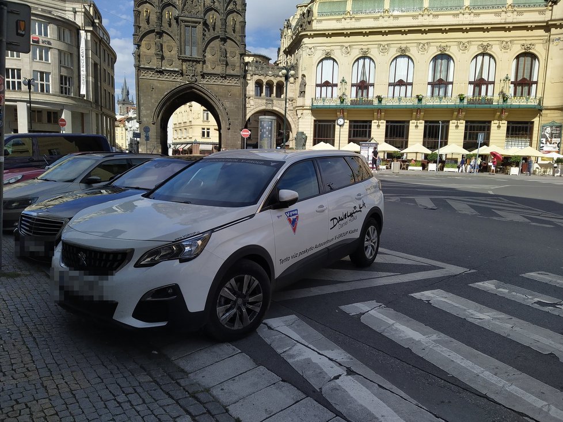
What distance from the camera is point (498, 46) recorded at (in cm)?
4447

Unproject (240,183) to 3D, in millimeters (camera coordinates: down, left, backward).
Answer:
(-300, 451, -4645)

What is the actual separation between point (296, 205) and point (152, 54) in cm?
4487

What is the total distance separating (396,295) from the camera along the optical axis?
17.4ft

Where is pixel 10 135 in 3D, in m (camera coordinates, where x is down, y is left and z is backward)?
(-2.03, 7.35, -11.48)

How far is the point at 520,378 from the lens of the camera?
11.3 feet

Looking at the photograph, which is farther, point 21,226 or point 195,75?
point 195,75

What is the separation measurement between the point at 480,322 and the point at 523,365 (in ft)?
2.88

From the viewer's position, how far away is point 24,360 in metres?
3.47

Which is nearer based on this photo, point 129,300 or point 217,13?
point 129,300

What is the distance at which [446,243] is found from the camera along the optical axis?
27.7 ft

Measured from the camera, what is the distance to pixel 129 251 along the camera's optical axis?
11.2 feet

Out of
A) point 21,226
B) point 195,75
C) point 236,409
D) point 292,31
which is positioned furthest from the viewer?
point 292,31

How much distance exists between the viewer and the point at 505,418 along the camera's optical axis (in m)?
2.91

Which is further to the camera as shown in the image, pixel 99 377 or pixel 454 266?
pixel 454 266

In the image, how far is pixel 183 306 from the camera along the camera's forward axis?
3416 mm

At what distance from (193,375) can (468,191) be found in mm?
18574

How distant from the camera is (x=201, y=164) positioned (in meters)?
5.33

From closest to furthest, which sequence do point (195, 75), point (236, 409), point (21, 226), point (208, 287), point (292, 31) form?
point (236, 409) < point (208, 287) < point (21, 226) < point (195, 75) < point (292, 31)

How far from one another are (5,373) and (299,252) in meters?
2.83

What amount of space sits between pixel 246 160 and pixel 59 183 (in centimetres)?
434

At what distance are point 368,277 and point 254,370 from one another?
118 inches

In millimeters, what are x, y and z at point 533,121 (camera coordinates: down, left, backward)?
(-9504, -26630, -44719)
